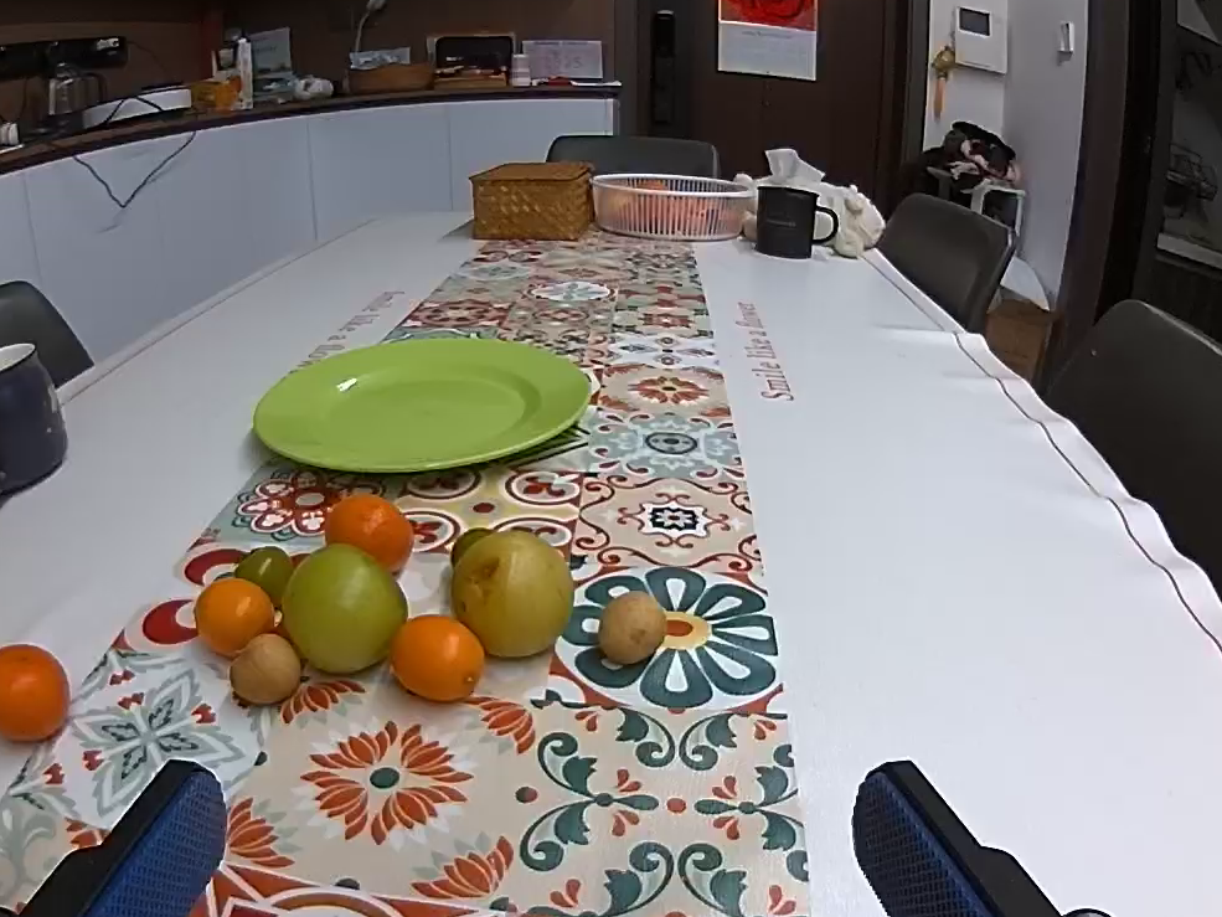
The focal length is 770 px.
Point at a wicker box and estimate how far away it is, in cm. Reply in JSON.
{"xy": [517, 201], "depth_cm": 101.5}
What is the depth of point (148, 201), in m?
1.303
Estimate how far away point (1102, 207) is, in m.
1.418
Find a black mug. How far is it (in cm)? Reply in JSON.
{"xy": [1, 408], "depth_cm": 40.0}
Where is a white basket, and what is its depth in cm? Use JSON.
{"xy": [649, 207], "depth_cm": 103.0}
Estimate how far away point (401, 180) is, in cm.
201.3
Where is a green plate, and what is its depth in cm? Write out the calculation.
Position in the image: (414, 403)
Edges: (253, 419), (589, 391)
Span in the image = √((589 - 253)² + (419 - 391)²) = 337 px
Real span ≈ 21.7 cm
Distance = focal length · real span / span in the image = 770 · 21.7 / 337 = 49.6 cm
